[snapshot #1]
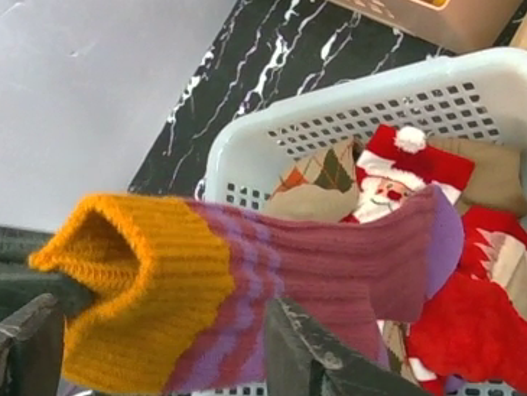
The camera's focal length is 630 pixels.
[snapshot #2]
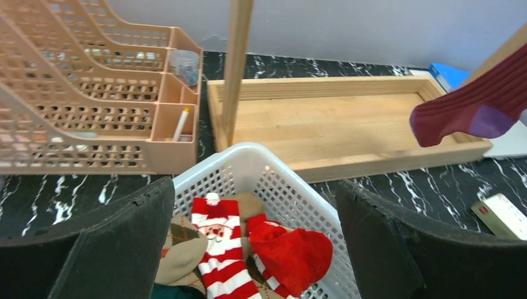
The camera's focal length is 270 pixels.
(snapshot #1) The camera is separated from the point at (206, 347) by 7.0 inches.
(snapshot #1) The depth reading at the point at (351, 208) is 18.7 inches.
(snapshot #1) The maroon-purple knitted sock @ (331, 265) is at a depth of 8.7 inches.
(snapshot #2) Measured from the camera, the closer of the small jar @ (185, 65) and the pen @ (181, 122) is the pen.
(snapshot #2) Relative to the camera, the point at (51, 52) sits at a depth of 17.6 inches.
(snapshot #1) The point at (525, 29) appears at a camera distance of 18.3 inches.
